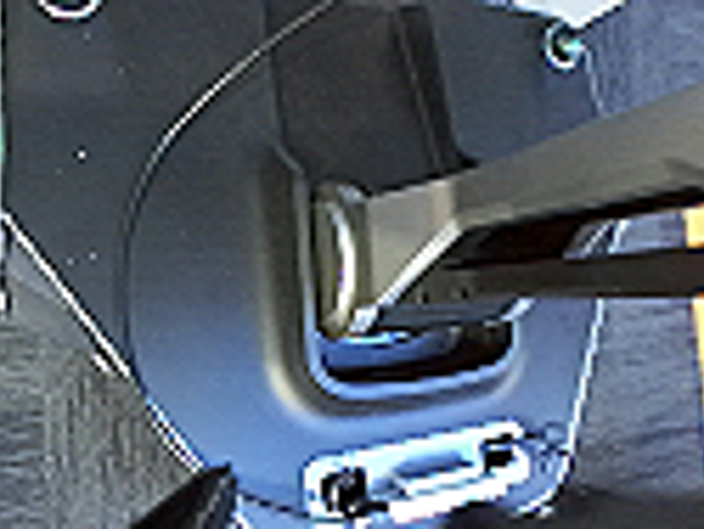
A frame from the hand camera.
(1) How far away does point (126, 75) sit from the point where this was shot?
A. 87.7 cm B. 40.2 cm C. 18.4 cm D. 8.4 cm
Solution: B. 40.2 cm
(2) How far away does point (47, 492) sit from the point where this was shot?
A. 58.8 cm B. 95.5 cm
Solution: A. 58.8 cm
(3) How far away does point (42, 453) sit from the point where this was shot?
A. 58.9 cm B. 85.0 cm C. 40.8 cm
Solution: A. 58.9 cm
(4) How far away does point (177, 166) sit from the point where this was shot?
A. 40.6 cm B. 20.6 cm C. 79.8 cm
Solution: A. 40.6 cm
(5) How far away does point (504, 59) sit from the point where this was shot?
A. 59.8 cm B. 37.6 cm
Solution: A. 59.8 cm
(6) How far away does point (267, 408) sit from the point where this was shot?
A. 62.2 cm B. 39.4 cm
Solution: B. 39.4 cm
